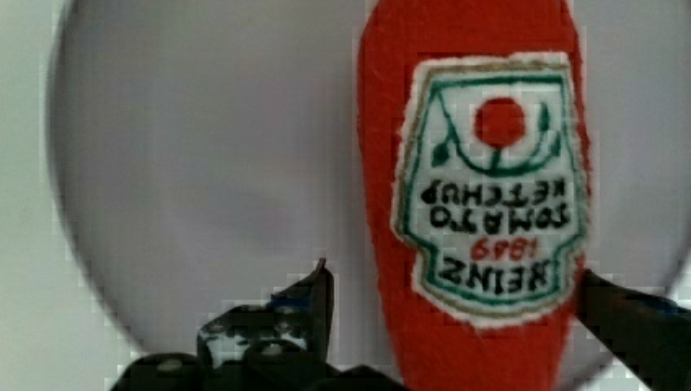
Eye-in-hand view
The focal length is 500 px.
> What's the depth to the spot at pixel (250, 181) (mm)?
about 196 mm
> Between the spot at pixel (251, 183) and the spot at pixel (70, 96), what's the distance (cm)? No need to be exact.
about 7 cm
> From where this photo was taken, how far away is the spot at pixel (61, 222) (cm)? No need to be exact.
about 19 cm
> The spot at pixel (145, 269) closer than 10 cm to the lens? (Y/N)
N
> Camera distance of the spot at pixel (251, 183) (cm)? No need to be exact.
about 20 cm
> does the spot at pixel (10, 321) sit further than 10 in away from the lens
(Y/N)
N
